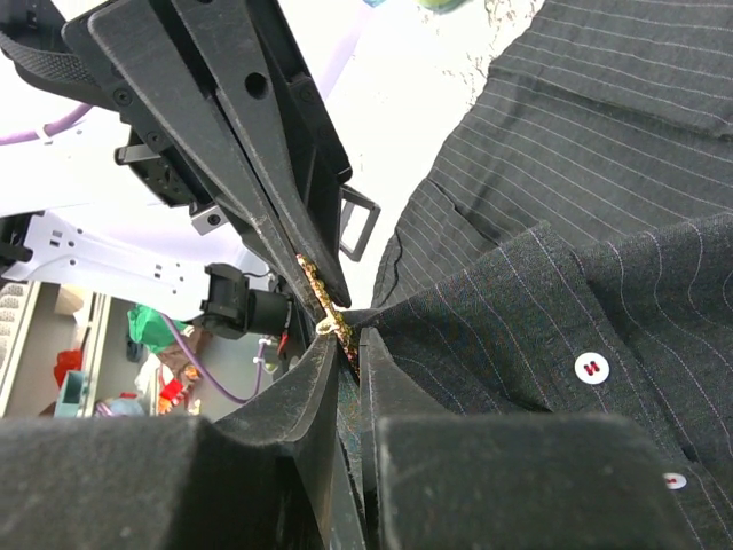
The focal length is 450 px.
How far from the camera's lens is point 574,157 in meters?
0.316

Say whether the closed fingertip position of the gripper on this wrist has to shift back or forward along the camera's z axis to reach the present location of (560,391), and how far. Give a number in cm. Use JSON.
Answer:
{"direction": "forward", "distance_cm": 3.1}

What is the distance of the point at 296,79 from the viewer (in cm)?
18.3

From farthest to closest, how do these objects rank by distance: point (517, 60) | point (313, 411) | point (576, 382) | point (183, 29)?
point (517, 60) → point (576, 382) → point (183, 29) → point (313, 411)

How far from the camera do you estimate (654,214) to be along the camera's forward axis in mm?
264

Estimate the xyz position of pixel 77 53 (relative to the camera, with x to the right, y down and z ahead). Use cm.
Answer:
(-10.1, -7.7, 15.3)

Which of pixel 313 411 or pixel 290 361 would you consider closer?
pixel 313 411

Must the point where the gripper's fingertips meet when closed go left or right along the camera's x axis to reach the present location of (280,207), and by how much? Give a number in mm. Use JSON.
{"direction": "left", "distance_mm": 24}

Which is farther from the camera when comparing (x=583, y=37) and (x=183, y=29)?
(x=583, y=37)

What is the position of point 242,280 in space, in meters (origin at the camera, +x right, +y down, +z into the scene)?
(-0.170, 0.004, 0.601)

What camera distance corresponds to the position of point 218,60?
149 millimetres

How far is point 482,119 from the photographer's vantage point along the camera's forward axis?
0.394 meters

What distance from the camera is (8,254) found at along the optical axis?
39.1 centimetres

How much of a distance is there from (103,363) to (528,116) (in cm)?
255.1

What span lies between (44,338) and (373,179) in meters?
2.535

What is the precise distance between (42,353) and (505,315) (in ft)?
9.053

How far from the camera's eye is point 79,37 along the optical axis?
0.493 feet

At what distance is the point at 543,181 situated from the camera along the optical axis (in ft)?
1.096

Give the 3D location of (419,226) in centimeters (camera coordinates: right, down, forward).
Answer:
(4.9, -5.0, 44.5)

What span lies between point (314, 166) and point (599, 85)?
0.765ft

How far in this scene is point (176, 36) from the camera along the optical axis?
15.0 centimetres

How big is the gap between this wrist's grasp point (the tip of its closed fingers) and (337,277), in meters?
0.020

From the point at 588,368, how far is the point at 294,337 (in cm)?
48.7

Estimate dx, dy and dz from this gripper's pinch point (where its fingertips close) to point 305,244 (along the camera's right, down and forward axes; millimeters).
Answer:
(-15, -31, 1)

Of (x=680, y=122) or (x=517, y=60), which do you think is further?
(x=517, y=60)

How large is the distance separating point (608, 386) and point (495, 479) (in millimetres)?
176

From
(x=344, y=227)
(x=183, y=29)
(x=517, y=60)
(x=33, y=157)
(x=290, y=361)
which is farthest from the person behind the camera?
(x=290, y=361)
